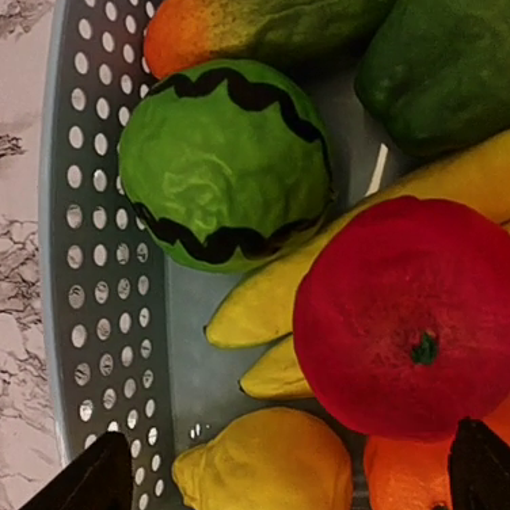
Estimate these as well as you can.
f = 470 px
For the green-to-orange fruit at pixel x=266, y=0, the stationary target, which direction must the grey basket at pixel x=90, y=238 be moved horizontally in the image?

Right.

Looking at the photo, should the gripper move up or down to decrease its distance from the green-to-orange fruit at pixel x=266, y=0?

Up.

